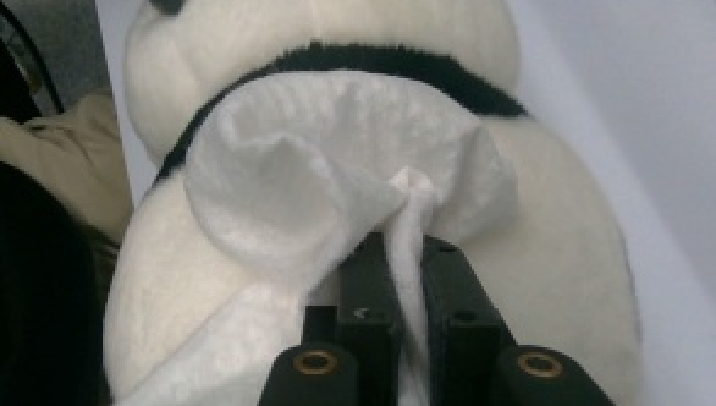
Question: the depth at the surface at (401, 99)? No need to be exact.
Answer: 5 inches

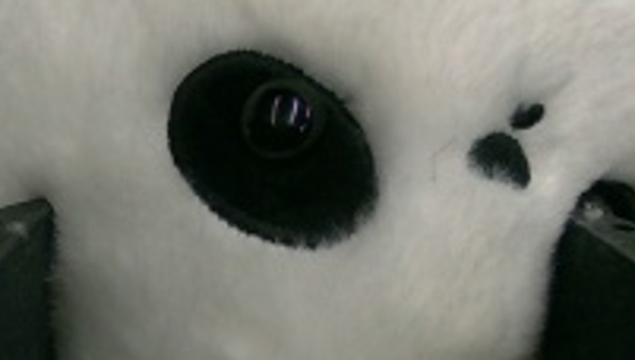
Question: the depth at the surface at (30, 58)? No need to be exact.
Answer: 3 inches

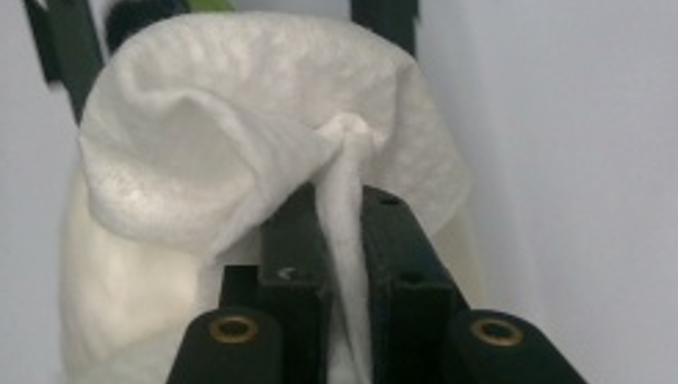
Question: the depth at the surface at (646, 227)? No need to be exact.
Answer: 10 inches

